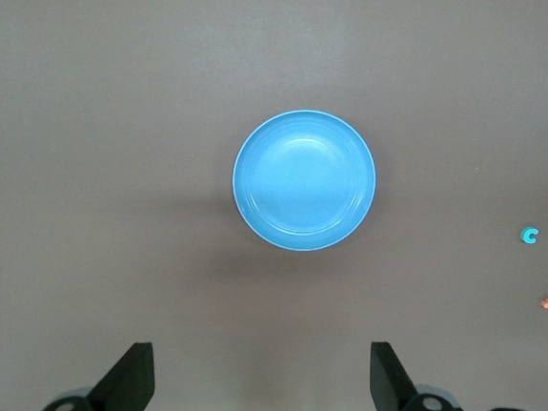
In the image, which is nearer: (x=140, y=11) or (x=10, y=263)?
(x=140, y=11)

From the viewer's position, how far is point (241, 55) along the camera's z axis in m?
0.496

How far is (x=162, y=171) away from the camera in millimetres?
531

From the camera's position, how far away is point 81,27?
48.7cm

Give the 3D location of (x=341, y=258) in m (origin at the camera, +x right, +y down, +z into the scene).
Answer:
(0.104, 0.082, 0.563)

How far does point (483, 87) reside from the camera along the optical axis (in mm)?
504

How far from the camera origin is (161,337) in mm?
594

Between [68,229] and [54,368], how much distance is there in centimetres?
24.4

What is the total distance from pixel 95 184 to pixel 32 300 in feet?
0.715

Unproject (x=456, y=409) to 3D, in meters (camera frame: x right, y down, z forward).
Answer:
(0.051, 0.057, 0.101)

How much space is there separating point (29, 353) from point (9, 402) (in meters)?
0.104

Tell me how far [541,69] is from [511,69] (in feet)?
0.142

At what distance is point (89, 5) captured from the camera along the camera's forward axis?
481 millimetres

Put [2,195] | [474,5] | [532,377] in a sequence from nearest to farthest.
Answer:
[474,5]
[2,195]
[532,377]

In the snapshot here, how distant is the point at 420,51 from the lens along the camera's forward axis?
49.3 centimetres

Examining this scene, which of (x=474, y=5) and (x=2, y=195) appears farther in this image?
(x=2, y=195)

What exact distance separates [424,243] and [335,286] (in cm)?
15.1

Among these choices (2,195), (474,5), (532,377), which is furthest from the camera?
(532,377)

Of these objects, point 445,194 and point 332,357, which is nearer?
point 445,194

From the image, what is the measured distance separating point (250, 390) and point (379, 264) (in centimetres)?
30.5

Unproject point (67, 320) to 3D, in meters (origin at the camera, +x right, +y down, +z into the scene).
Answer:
(-0.326, 0.182, 0.587)

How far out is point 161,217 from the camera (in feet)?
1.796

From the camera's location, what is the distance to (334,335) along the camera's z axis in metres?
0.594
